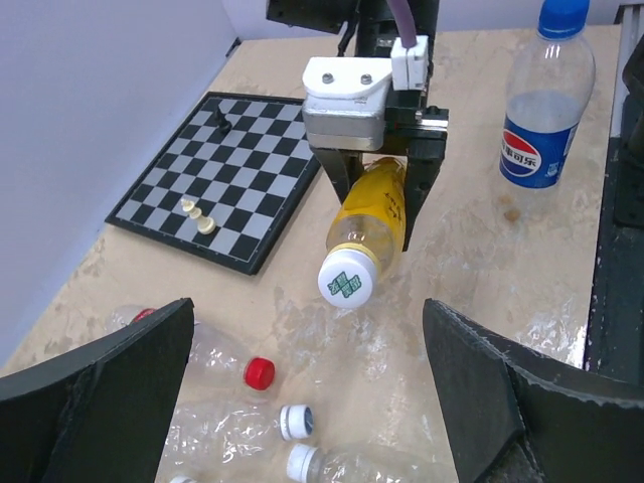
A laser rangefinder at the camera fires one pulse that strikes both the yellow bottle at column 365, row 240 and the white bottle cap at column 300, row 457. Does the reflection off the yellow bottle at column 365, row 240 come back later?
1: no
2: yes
1
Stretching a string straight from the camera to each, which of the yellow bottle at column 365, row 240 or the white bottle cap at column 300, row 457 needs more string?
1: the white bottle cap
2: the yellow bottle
1
